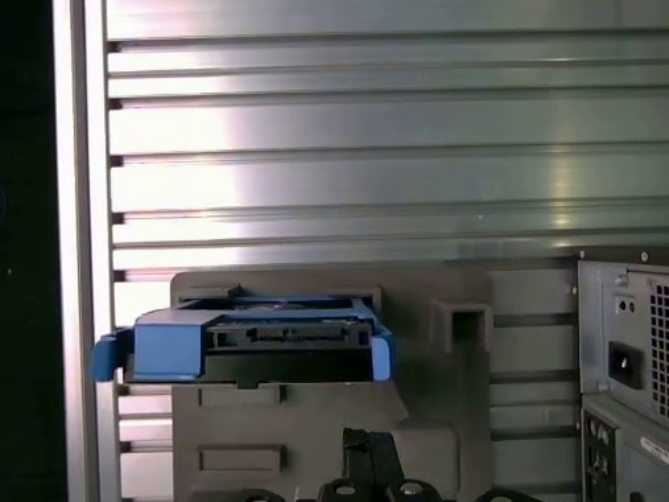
Input: The disk at pixel (257, 342) vs the spot at (590, 145): is the first one nearer the camera?
Output: Yes
Input: Hey, which is nearer the camera, the spot at (110, 352) or the spot at (521, 196)?
Output: I'd say the spot at (110, 352).
Input: How far is the spot at (379, 177) from where the picture was taken in centimeters?
Output: 36.3 cm.
Input: Is the camera more than 50 cm away from the spot at (96, 182)?
Output: No
Input: Can you measure the disk at pixel (257, 342) to the spot at (366, 144) in centimeters?
Output: It's about 19.7 cm.
Input: Tell me the distance from the viewpoint to the spot at (627, 128). Measure in centimeters.
Output: That's 36.3 cm.
